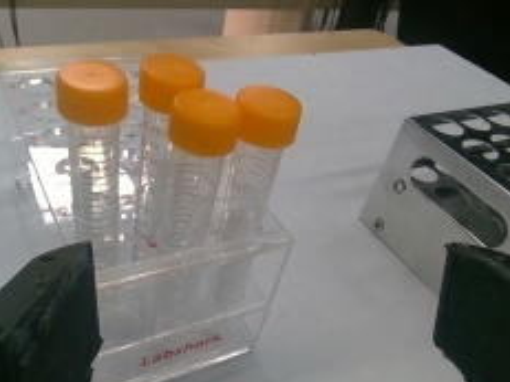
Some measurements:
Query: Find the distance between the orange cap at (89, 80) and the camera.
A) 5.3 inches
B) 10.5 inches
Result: A
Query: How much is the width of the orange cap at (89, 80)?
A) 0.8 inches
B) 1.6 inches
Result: A
